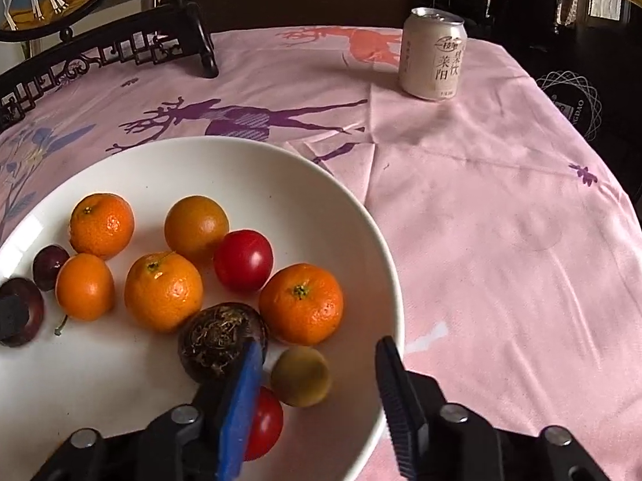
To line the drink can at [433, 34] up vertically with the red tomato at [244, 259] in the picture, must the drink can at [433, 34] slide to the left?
yes

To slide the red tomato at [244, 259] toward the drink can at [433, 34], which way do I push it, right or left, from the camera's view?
right

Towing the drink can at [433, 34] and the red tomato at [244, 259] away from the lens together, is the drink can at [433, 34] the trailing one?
no

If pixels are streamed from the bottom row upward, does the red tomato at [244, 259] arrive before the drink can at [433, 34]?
yes

